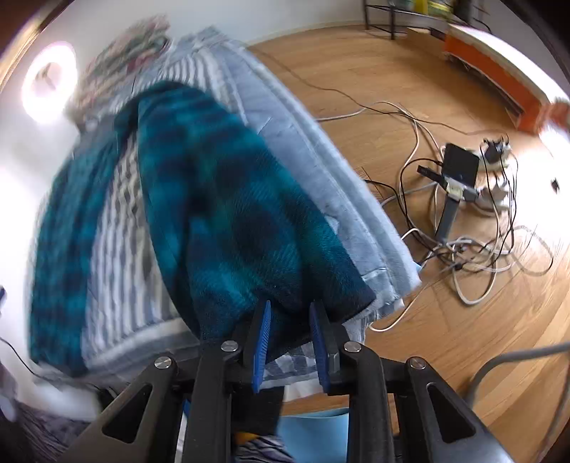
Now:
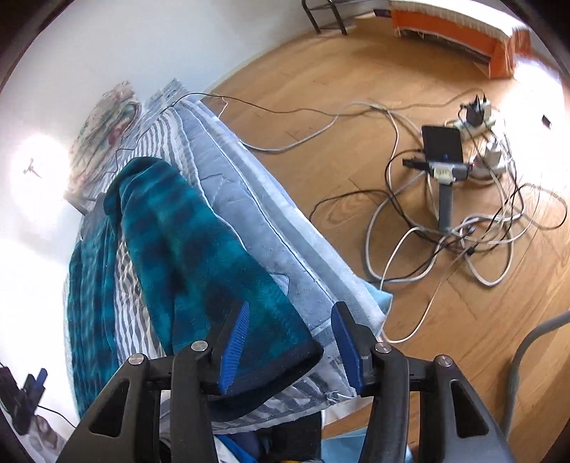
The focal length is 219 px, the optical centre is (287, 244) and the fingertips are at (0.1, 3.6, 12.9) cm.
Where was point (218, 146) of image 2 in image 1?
[266, 88]
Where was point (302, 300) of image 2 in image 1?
[351, 246]
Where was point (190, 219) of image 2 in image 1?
[232, 141]
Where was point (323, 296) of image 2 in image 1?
[371, 248]
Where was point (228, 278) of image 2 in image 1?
[272, 207]
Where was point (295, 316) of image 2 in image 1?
[348, 261]
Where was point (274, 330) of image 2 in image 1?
[327, 273]
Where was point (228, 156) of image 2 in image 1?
[278, 98]
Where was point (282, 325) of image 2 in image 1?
[336, 268]
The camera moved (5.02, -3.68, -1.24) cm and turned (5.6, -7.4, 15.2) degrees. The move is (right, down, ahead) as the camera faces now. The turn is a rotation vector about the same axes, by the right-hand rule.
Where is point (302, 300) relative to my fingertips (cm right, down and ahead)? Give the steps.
Match in image 1: (351, 246)
Lens distortion: small
Without the rotation = (351, 246) rotated by (-5.6, 7.4, -15.2) degrees = (384, 246)
Shift in x = 384 - 302 = 82 px
Pixels from centre = 384 - 287 = 97 px
Depth = (focal length × move right - pixels from centre × move ahead) / shift = (219 × 5.02 - 97 × (-1.24)) / 82 = (1099.38 - (-120.28)) / 82 = 1219.66 / 82 = 14.9 cm
Right of the camera = (x - centre x) × depth / focal length = (302 - 287) × 14.9 / 219 = 1.0 cm
Down from the camera = (y - centre y) × depth / focal length = (300 - 244) × 14.9 / 219 = 3.8 cm
From the fingertips = (right, down, depth) - fingertips = (1.0, 3.8, 14.9) - (0.1, 3.6, 12.9) = (0.9, 0.2, 2.0) cm
Between the fingers? no
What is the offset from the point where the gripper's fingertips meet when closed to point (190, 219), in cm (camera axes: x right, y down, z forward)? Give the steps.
Match in image 1: (232, 141)
Lens distortion: large, but it has little effect on this depth
Without the rotation = (232, 141) rotated by (-5.6, 7.4, -15.2) degrees = (242, 181)
Shift in x = 242 - 190 = 52 px
Pixels from centre = 242 - 287 = -45 px
Depth = (focal length × move right - pixels from centre × move ahead) / shift = (219 × 5.02 - (-45) × (-1.24)) / 52 = (1099.38 - 55.8) / 52 = 1043.58 / 52 = 20.1 cm
Right of the camera ≈ -9.5 cm
Down from the camera ≈ -2.4 cm
From the fingertips = (right, down, depth) - fingertips = (-9.5, -2.4, 20.1) - (0.1, 3.6, 12.9) = (-9.6, -6.0, 7.2) cm
Between the fingers? no
